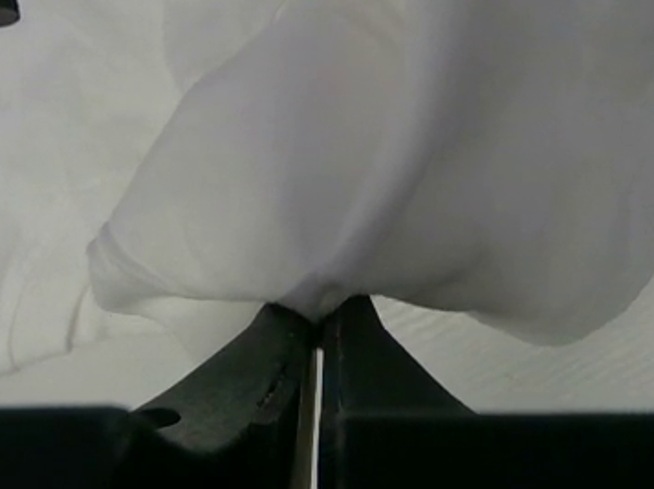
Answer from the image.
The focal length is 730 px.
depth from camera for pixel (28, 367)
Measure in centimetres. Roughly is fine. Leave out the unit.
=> 32
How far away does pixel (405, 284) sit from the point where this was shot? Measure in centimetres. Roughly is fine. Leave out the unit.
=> 15
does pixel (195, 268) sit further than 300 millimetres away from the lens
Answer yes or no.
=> No
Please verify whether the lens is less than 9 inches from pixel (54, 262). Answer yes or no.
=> No
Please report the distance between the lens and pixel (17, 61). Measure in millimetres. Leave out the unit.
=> 246
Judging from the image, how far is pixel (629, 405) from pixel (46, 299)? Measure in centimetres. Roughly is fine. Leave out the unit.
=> 22
